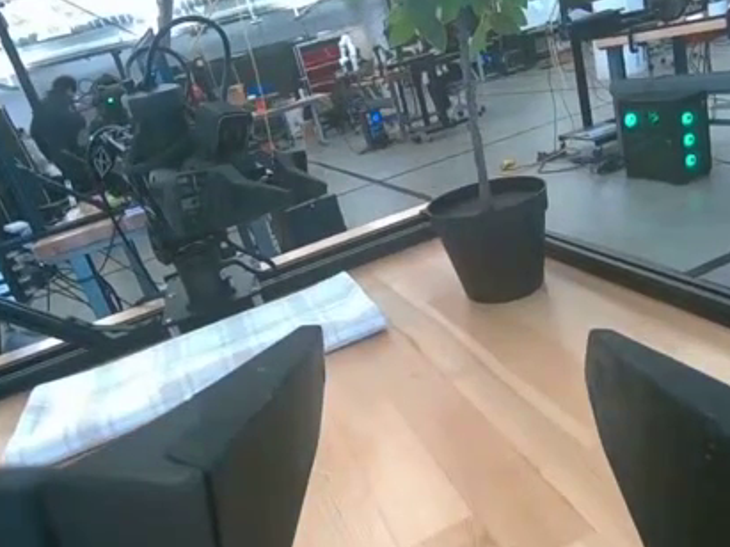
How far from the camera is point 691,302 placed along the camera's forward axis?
0.44 metres

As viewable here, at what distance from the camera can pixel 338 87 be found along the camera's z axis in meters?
4.88

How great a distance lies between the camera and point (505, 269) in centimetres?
53.9

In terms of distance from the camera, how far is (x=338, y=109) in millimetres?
4931

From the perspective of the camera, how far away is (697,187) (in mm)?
3359

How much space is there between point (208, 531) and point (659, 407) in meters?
0.06

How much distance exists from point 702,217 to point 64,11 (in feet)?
13.57

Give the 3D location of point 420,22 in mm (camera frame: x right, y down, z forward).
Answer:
(45, -201, 456)

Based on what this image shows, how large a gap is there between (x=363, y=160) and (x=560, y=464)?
16.638 ft

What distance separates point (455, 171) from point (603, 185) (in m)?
1.11

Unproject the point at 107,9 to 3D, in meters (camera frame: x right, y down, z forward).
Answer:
(-1.710, -1.762, 3.937)

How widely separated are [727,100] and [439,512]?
14.182ft

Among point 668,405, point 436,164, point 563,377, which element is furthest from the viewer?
point 436,164

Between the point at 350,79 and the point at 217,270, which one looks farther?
the point at 350,79

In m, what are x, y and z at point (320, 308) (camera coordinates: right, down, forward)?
(-0.047, 0.038, 0.629)

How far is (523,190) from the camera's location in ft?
1.91

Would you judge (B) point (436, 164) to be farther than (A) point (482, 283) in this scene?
Yes

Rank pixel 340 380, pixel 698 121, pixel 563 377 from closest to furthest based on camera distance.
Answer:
pixel 563 377 → pixel 340 380 → pixel 698 121

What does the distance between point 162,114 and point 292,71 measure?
14.621ft

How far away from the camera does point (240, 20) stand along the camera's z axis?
4.58m

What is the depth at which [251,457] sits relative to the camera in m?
0.08

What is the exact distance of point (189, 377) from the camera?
55.8cm

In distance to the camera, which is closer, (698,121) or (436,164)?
(698,121)
